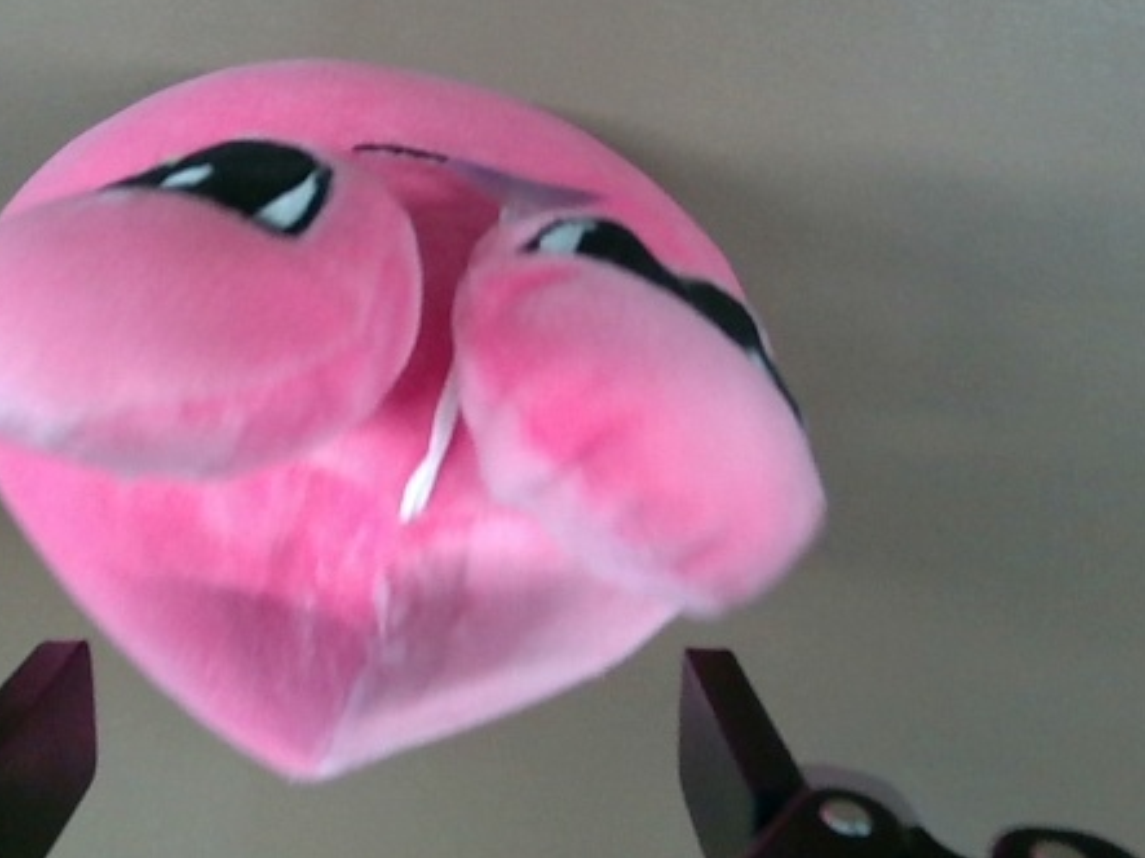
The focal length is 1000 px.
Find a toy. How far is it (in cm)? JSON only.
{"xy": [357, 383], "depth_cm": 11.3}
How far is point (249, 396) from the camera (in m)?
0.105
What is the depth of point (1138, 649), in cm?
32.1
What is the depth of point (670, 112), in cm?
27.7
